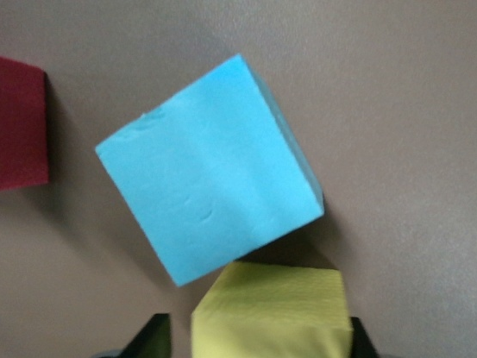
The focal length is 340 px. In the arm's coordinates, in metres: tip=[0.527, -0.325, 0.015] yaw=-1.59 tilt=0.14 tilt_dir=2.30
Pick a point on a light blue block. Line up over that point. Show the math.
Light blue block: at (209, 168)
Spot straight below the gripper: (256, 337)
Gap right in the picture ≈ -0.008 m
Gap up in the picture ≈ 0.085 m
Picture right, in the arm's axes = (cos(yaw), sin(yaw)) = (cos(-1.59), sin(-1.59)) = (-0.019, -1.000)
Picture up, in the arm's axes = (-sin(yaw), cos(yaw)) = (1.000, -0.019)
Move = gap right × picture right + gap up × picture up = -0.008 × (-0.019, -1.000) + 0.085 × (1.000, -0.019) = (0.085, 0.006) m
Target = tip + move = (0.527, -0.325) + (0.085, 0.006) = (0.612, -0.319) m
Distance to move = √(0.085² + 0.006²) = 0.085 m
Lined up before the move (within 0.02 m)? 0.085 ≥ 0.02, so no
